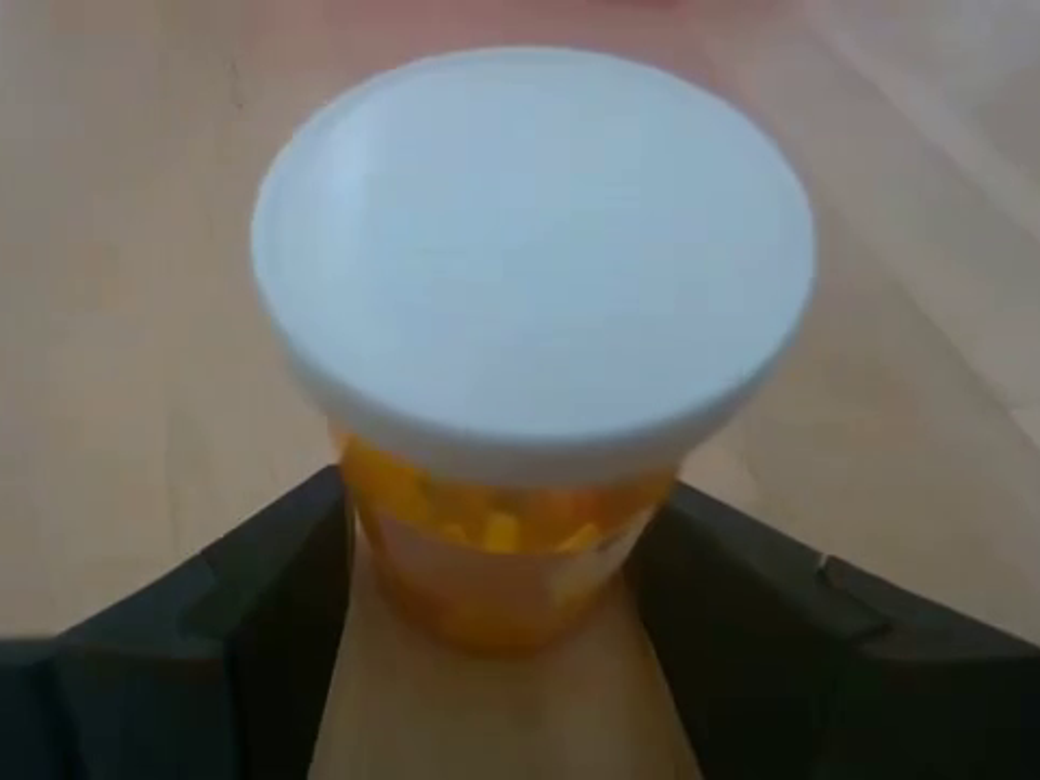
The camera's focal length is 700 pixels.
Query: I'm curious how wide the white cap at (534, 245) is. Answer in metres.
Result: Side to side, the width of the white cap at (534, 245) is about 0.044 m.
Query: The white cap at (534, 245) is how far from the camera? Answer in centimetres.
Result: The z-distance from the camera to the white cap at (534, 245) is 5.6 cm.
